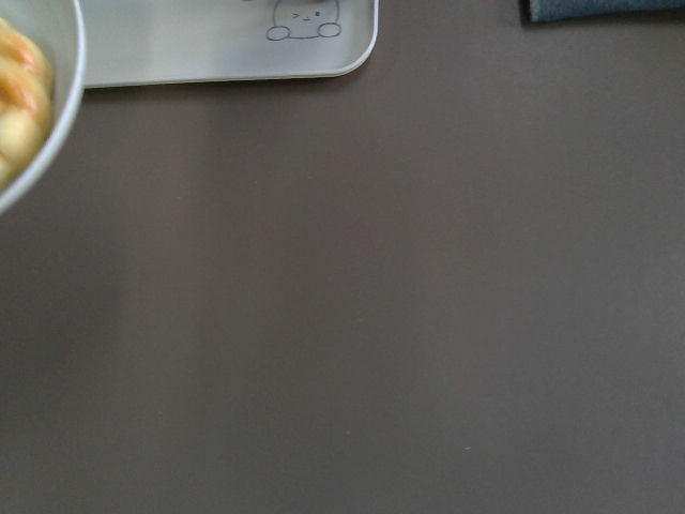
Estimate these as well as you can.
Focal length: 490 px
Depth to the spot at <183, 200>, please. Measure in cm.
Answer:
That's 39.2 cm.
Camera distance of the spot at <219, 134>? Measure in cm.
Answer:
The depth is 39.3 cm.
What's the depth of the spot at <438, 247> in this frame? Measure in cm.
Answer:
Close to 35.7 cm.
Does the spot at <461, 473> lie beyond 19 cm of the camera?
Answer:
Yes
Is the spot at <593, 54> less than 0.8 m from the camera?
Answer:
Yes
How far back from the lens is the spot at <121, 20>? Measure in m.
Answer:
Depth: 0.404 m.
